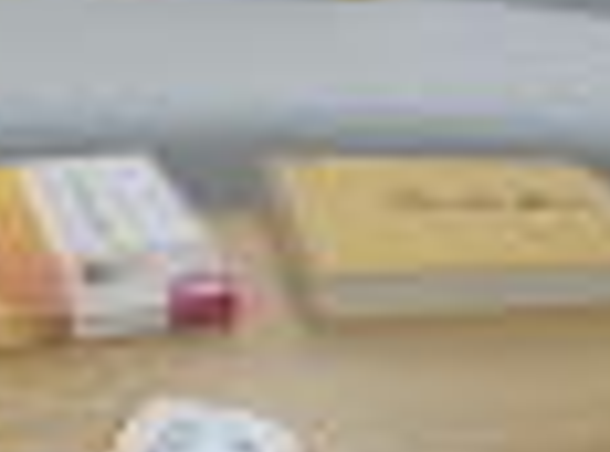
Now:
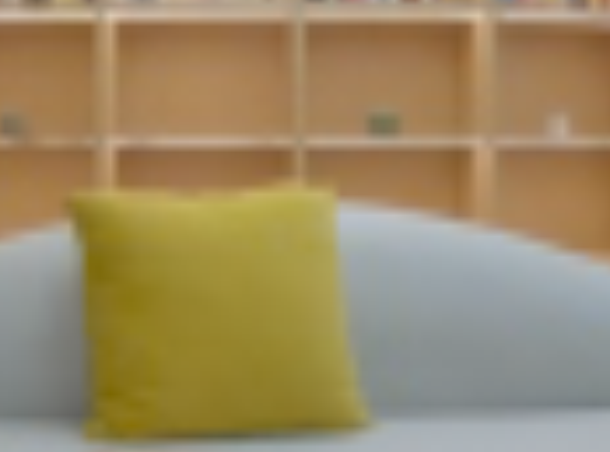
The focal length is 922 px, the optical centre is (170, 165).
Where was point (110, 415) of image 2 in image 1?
out of view
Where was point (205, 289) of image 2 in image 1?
out of view
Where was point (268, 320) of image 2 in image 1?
out of view
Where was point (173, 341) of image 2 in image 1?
out of view
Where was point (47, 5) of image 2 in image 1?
out of view
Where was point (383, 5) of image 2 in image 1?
out of view
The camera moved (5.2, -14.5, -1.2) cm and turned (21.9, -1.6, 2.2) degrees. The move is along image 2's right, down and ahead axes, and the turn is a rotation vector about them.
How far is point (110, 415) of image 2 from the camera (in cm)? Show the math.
In image 1: out of view, so can't triangulate
Depth by eye ≈ 127.2 cm
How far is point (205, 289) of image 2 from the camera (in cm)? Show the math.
In image 1: out of view, so can't triangulate
Depth by eye ≈ 131.7 cm
